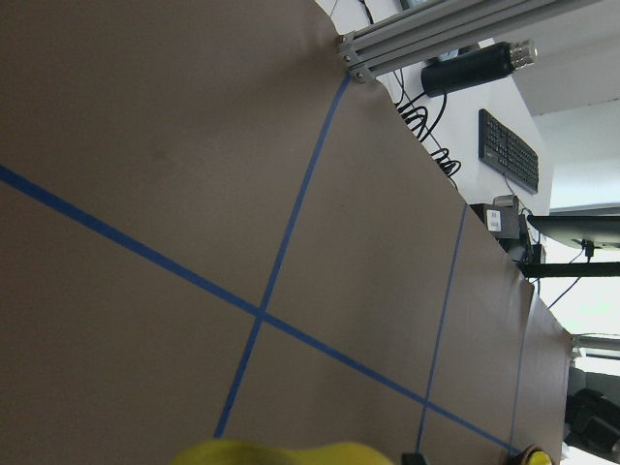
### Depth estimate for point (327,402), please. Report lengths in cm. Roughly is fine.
Around 57 centimeters.

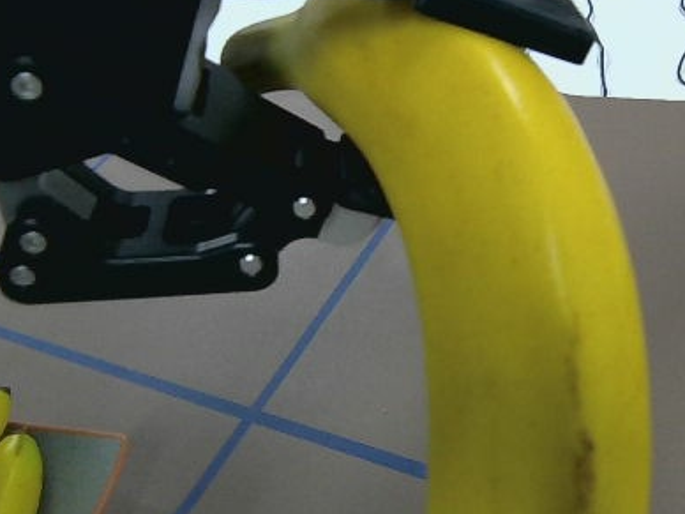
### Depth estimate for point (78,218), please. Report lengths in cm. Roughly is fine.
Around 18 centimeters.

